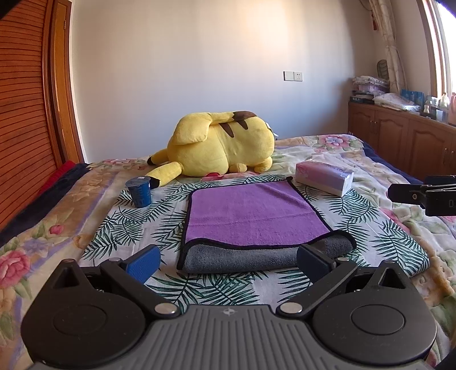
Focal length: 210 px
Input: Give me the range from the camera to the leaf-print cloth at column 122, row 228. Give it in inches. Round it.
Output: approx. 17 in
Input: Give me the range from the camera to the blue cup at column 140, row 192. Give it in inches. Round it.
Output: approx. 19 in
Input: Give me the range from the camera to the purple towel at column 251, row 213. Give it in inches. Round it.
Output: approx. 18 in
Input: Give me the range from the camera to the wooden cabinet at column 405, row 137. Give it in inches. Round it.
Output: approx. 41 in
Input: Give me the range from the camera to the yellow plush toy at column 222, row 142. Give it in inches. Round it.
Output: approx. 28 in
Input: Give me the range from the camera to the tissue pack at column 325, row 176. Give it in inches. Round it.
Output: approx. 20 in
